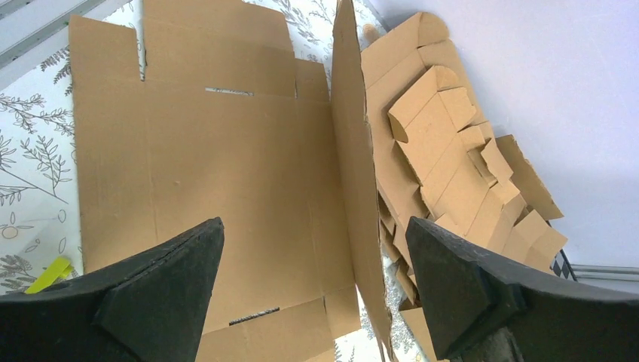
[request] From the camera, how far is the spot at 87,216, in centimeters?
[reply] 28.1 centimeters
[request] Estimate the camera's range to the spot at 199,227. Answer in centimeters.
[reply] 12.2 centimeters
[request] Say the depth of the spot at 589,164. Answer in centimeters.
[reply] 62.7 centimeters
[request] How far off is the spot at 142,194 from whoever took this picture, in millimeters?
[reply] 309 millimeters
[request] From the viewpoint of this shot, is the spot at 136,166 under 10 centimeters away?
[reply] No
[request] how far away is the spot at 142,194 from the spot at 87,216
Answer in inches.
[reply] 1.8 inches
